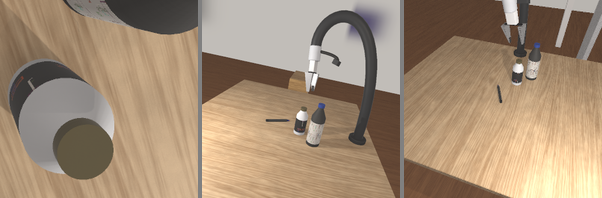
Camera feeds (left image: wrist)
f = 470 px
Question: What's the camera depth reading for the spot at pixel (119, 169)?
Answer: 408 millimetres

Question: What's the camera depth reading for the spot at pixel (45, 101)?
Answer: 269 millimetres

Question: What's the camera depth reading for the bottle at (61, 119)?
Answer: 257 millimetres

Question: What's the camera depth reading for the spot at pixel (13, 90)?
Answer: 339 millimetres

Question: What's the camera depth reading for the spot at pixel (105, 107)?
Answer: 281 millimetres

